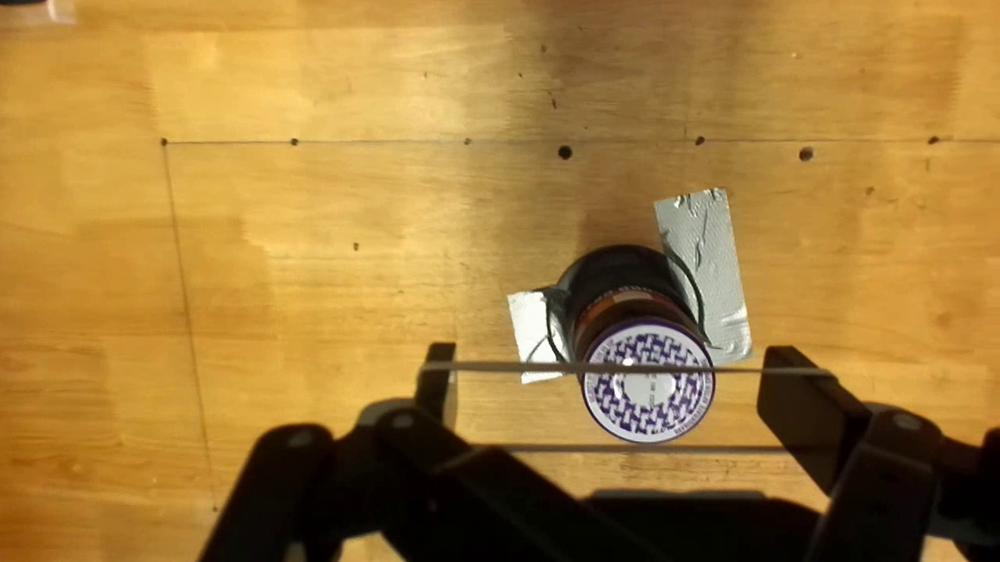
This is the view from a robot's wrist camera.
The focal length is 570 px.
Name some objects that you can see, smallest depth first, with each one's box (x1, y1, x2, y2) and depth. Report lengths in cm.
silver duct tape strip: [654, 188, 752, 365], 40.6 cm
silver duct tape strip: [420, 361, 833, 379], 41.8 cm
silver duct tape strip: [508, 291, 569, 384], 43.0 cm

